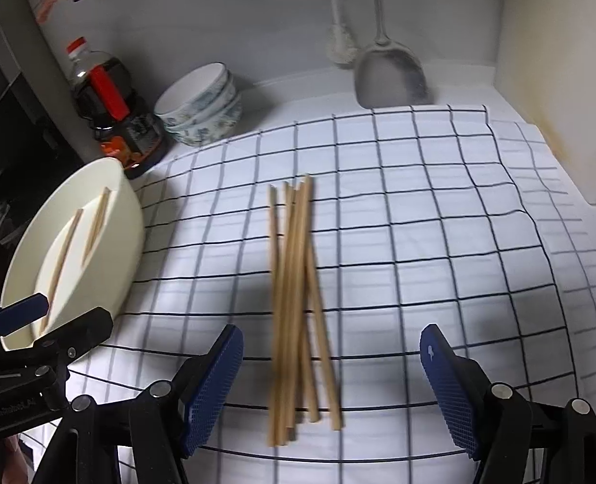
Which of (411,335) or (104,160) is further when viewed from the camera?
(104,160)

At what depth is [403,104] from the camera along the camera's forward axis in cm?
33.0

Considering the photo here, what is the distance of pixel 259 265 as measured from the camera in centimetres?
27.1

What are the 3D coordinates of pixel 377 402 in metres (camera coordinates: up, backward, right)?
(-0.111, -0.179, 0.053)

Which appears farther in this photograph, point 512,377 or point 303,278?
point 303,278

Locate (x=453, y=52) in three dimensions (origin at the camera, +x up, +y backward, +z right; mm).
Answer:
(301, -344, 228)

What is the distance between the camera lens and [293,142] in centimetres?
34.1

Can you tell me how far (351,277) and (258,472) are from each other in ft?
0.57

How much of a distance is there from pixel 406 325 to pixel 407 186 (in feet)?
0.47

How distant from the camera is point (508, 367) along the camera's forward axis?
0.530 ft

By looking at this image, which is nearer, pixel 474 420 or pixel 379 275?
pixel 474 420

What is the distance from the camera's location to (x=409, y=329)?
20.4 cm

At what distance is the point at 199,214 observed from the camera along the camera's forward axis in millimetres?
333

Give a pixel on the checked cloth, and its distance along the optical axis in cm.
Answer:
(426,269), 22.6 cm

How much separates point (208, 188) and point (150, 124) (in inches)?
7.30

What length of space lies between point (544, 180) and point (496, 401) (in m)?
0.31

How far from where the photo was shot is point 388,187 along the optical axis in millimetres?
285

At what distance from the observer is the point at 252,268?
0.27 meters
